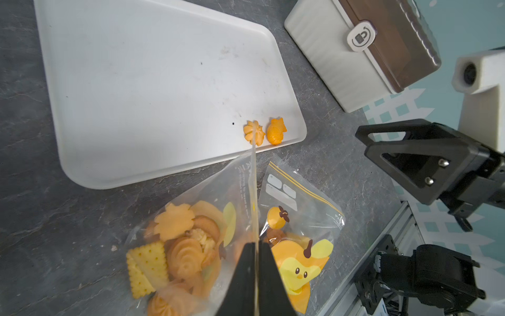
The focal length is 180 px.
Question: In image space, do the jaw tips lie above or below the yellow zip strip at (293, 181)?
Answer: The jaw tips appear below the yellow zip strip at (293, 181) in the image.

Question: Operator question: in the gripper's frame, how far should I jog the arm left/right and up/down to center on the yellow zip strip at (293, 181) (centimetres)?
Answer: Aligning the claw with the yellow zip strip at (293, 181) in the gripper's own frame takes 7.3 cm to the right and 10.4 cm down.

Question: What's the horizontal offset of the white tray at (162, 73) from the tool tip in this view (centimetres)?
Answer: Roughly 13.4 cm to the left for the white tray.

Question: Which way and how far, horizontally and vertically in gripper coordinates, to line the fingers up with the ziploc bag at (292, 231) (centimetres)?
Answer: To line the gripper up with the ziploc bag at (292, 231) in its own frame, it should move 5.2 cm to the right and 11.4 cm down.

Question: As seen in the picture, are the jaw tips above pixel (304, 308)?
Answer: Yes.

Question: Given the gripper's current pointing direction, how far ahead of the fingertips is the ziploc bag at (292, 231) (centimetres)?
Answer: 11.2 cm along the approach axis.

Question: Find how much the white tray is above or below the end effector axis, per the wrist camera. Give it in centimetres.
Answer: Nudge it 7.0 cm up.

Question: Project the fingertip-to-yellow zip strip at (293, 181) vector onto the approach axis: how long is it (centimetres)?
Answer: 20.8 cm or so.

